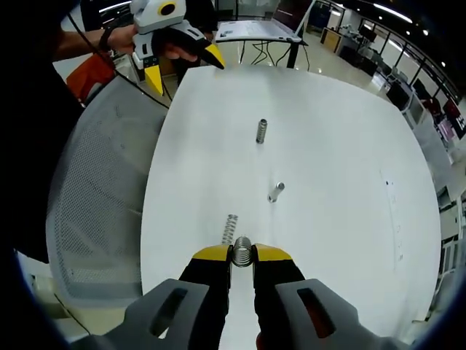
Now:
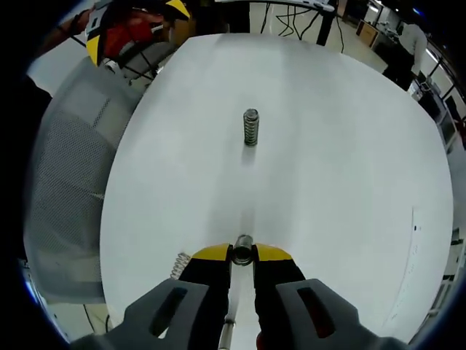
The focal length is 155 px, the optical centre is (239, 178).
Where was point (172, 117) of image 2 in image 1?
[199, 130]
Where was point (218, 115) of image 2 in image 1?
[234, 127]
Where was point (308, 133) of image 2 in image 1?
[292, 131]
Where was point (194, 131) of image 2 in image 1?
[220, 138]
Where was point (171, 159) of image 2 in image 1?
[208, 156]
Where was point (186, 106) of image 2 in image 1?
[208, 122]
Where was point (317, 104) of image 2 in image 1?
[295, 113]
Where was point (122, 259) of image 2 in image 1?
[171, 242]
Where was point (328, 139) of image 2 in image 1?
[305, 133]
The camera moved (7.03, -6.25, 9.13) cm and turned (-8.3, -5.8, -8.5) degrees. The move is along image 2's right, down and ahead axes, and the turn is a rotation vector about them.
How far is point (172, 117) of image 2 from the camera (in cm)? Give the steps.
In image 1: (199, 130)
Lens distortion: too large to triangulate
Depth by eye ≈ 21.0 cm
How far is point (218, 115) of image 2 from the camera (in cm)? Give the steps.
In image 1: (234, 127)
Lens distortion: small
Without the rotation = (234, 127) rotated by (8.3, 5.8, 8.5) degrees = (260, 101)
Parallax in x = 260 - 218 = 42 px
Pixels from centre = 260 - 239 = 21 px
Depth = (focal length · move right - pixels from centre · move ahead) / parallax = (155 · 7.03 - 21 · 9.13) / 42 = (1089.65 - 191.73) / 42 = 897.92 / 42 = 21.4 cm
